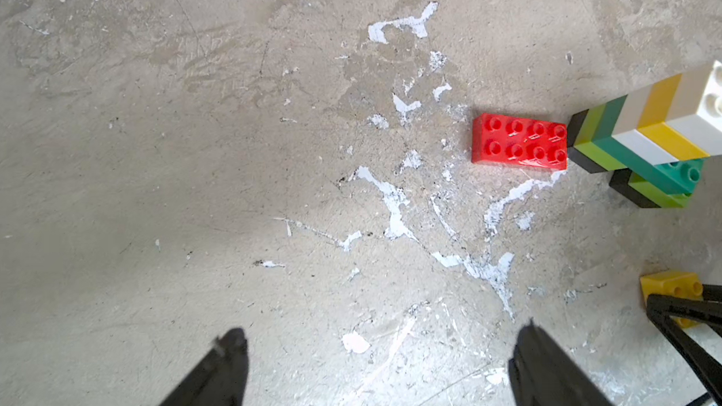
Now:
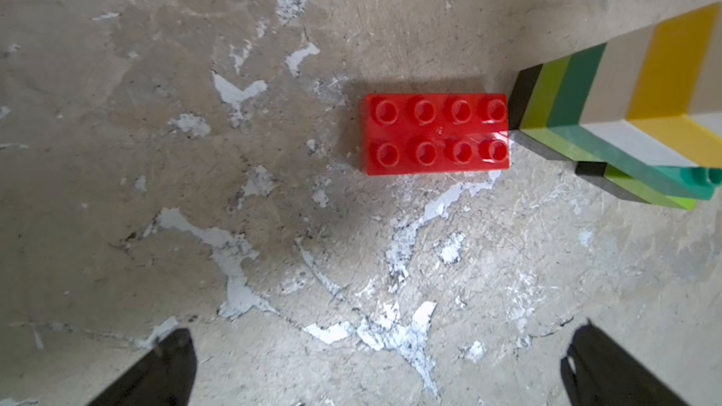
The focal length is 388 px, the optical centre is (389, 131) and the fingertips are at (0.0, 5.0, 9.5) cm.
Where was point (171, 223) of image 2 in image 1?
[363, 176]
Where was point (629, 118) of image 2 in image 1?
[637, 128]
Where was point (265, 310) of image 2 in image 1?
[410, 237]
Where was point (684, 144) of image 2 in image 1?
[665, 142]
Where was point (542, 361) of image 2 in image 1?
[584, 310]
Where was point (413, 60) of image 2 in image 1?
[506, 100]
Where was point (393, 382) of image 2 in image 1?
[484, 301]
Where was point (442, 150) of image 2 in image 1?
[525, 150]
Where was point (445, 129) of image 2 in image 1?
[527, 138]
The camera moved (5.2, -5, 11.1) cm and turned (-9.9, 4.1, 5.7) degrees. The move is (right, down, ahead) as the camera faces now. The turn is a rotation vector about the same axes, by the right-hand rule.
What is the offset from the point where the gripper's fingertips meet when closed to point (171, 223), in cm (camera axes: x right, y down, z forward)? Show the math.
Same point in image 1: (363, 176)
Lens distortion: small
Without the rotation = (363, 176) rotated by (9.9, -4.1, -5.7) degrees = (336, 113)
Shift in x = 336 − 171 = 165 px
Pixels from centre = 336 − 389 = -53 px
Depth = (focal length × move right − pixels from centre × move ahead) ÷ shift = (388 × 5.2 − (-53) × 11.1) ÷ 165 = (2017.6 − (-588.3)) ÷ 165 = 2605.9 ÷ 165 = 15.8 cm
Right of the camera ≈ -8.9 cm
Down from the camera ≈ 3.5 cm
Offset = (right, down, depth) − fingertips = (-8.9, 3.5, 15.8) − (0.0, 5.0, 9.5) = (-8.9, -1.5, 6.3) cm
Between the fingers? no
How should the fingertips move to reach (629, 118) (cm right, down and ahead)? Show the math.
Same point in image 1: (637, 128)
Lens distortion: small
Without the rotation = (637, 128) rotated by (9.9, -4.1, -5.7) degrees = (600, 39)
Shift in y = 39 − 118 = -79 px
Pixels from centre = 39 − 131 = -92 px
Depth = (focal length × move down − pixels from centre × move ahead) ÷ shift = (388 × (-5) − (-92) × 11.1) ÷ (-79) = (-1940 − (-1021.2)) ÷ (-79) = -918.8 ÷ (-79) = 11.6 cm
Right of the camera = (x − centre x) × depth ÷ focal length = (629 − 389) × 11.6 ÷ 388 = 7.2 cm
Down from the camera = (y − centre y) × depth ÷ focal length = (118 − 131) × 11.6 ÷ 388 = -0.4 cm
Offset = (right, down, depth) − fingertips = (7.2, -0.4, 11.6) − (0.0, 5.0, 9.5) = (7.2, -5.4, 2.1) cm
Between the fingers? no
